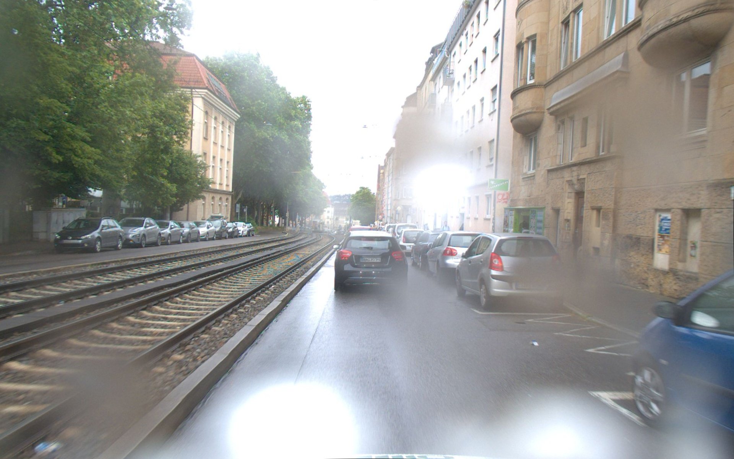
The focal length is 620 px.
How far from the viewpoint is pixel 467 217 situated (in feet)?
130

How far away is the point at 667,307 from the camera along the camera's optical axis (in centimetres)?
463

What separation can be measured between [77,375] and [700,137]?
39.3 ft

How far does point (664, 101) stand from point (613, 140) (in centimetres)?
306

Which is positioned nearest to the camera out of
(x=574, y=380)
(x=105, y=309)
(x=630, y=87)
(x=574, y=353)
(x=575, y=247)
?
(x=574, y=380)

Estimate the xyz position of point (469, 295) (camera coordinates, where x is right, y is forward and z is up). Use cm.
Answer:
(227, 1445, -156)

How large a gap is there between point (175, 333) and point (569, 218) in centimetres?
1467

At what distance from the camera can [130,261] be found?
20.3 m

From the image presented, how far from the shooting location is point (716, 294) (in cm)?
440

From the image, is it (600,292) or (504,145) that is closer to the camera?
(600,292)

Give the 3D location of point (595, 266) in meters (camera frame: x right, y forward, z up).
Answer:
(6.35, 17.65, -1.10)

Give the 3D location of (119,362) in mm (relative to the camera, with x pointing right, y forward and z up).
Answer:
(-2865, 6969, -1475)

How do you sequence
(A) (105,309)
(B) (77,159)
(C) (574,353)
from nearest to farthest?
(C) (574,353) → (A) (105,309) → (B) (77,159)

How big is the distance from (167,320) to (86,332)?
82.9 inches

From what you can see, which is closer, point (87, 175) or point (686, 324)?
point (686, 324)

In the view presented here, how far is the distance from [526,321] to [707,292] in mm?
6757

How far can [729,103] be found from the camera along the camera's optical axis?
11.8 meters

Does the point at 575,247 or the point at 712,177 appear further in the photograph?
the point at 575,247

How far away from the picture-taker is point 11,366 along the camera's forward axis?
6.41 meters

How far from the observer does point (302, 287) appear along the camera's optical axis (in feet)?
48.3

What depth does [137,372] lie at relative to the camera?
613 cm

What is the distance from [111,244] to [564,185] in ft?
65.1

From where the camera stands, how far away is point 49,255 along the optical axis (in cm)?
2615
